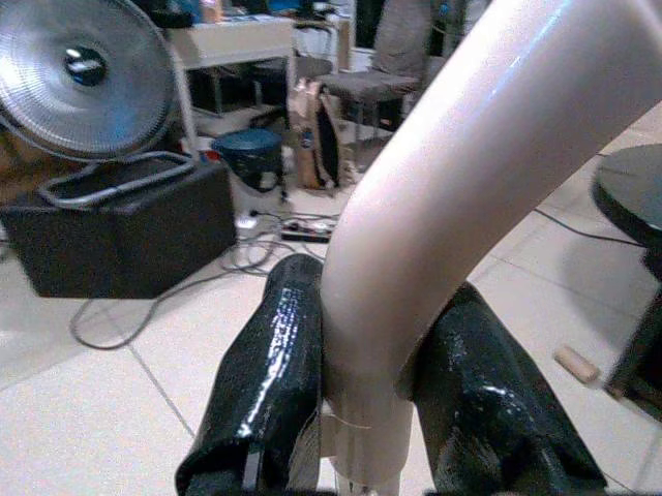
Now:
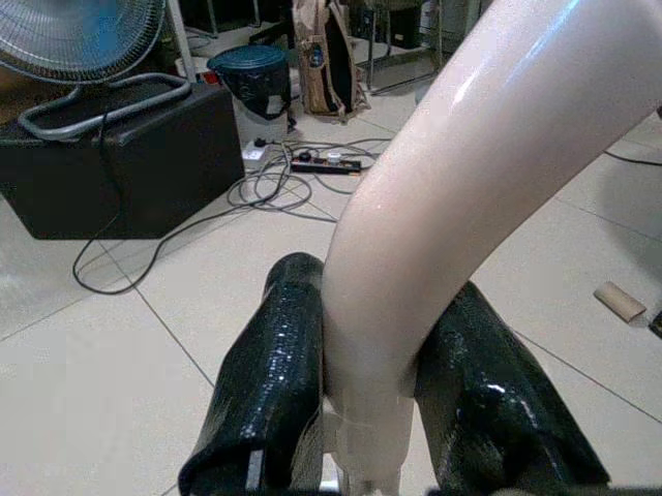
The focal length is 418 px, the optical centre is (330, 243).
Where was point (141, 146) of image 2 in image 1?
[145, 215]
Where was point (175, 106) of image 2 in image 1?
[179, 180]
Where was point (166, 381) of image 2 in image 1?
[150, 433]
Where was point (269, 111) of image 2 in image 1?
[263, 185]
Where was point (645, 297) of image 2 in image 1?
[600, 360]
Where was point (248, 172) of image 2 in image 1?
[241, 239]
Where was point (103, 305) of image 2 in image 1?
[97, 360]
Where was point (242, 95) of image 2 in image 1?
[240, 171]
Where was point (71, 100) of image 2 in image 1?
[87, 175]
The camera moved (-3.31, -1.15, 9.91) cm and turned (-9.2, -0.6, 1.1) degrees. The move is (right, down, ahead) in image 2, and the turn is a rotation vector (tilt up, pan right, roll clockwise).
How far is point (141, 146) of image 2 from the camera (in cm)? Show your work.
Match in image 1: (145, 215)
Lens distortion: small
Corrected for the turn = (145, 215) rotated by (9.2, 0.6, -1.1) degrees = (145, 150)
Disparity in x = 145 - 141 = 4 px, too small to triangulate
Depth: about 95.0 cm
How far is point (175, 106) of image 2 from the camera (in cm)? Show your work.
Match in image 1: (179, 180)
Lens distortion: small
Corrected for the turn = (179, 180) rotated by (9.2, 0.6, -1.1) degrees = (176, 112)
Disparity in y = 112 - 106 = 6 px, too small to triangulate
Depth: about 101.5 cm
